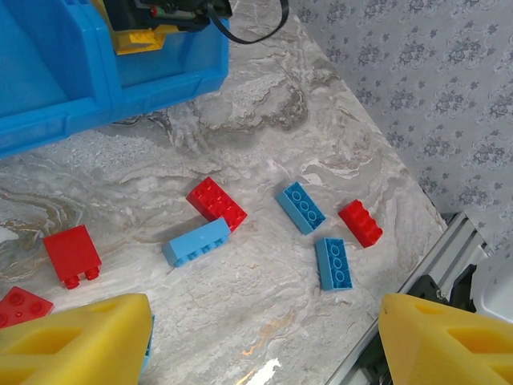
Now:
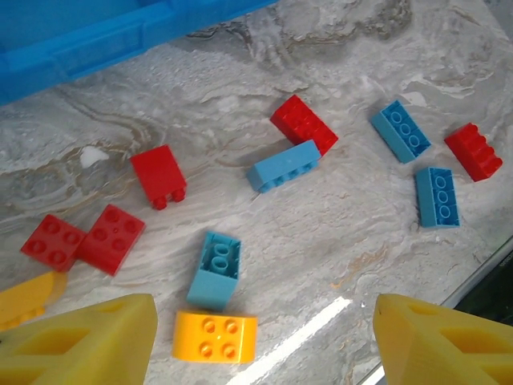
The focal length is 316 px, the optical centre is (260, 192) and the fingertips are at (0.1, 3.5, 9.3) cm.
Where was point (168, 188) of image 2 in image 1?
[82, 267]
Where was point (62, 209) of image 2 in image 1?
out of view
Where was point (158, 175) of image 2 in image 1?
[71, 255]
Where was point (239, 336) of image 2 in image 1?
out of view
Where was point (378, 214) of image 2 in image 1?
[285, 281]
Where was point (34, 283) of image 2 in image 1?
out of view
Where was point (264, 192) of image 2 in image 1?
[179, 266]
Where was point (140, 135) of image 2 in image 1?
[56, 214]
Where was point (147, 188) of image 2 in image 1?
[59, 268]
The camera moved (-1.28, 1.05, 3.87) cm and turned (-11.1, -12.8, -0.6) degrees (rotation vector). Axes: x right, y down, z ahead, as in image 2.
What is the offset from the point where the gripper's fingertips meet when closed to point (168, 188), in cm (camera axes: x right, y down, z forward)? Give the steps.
Match in image 1: (82, 267)
Lens distortion: small, but the parallax is too slight for a reliable depth
Estimated depth ~ 24.5 cm
Right of the camera = (x - centre x) * depth / focal length = (168 - 260) * 24.5 / 316 = -7.1 cm
Down from the camera = (y - centre y) * depth / focal length = (188 - 192) * 24.5 / 316 = -0.3 cm
Offset = (right, down, depth) - fingertips = (-7.1, -0.3, 24.5) - (0.1, 3.5, 9.3) = (-7.2, -3.8, 15.2) cm
Would closing now pinch that exact spot? no
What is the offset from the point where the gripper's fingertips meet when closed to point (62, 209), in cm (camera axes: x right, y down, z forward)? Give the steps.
Match in image 1: out of view, so can't triangulate
Estimated depth ~ 25.0 cm
Right of the camera ~ -15.9 cm
Down from the camera ~ 1.3 cm
Offset = (right, down, depth) - fingertips = (-15.9, 1.3, 25.0) - (0.1, 3.5, 9.3) = (-16.0, -2.2, 15.7) cm
Would closing now pinch that exact spot? no
